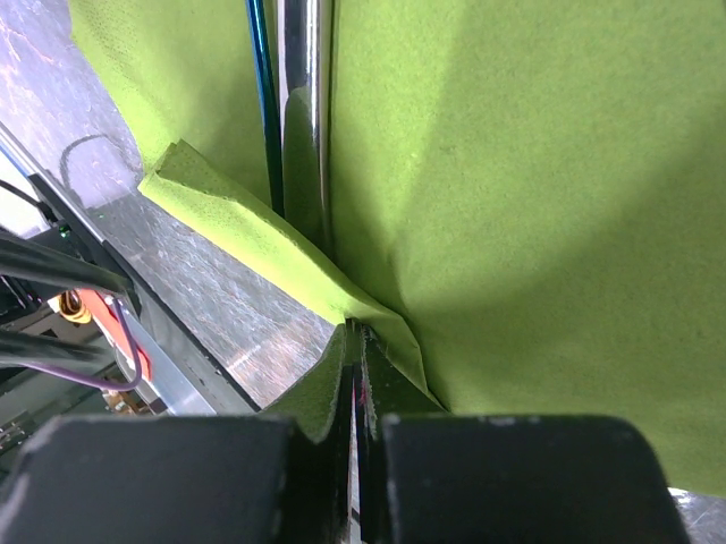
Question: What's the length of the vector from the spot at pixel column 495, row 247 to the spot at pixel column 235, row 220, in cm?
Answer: About 8.1cm, straight-line.

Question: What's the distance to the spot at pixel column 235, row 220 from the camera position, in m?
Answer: Maybe 0.137m.

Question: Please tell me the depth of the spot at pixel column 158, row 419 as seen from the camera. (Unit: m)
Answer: Maybe 0.035m.

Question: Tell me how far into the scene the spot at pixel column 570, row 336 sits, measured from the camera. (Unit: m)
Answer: Depth: 0.092m.

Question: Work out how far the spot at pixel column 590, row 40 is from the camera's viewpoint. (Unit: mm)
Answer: 62mm.

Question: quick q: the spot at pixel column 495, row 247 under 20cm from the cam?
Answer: Yes

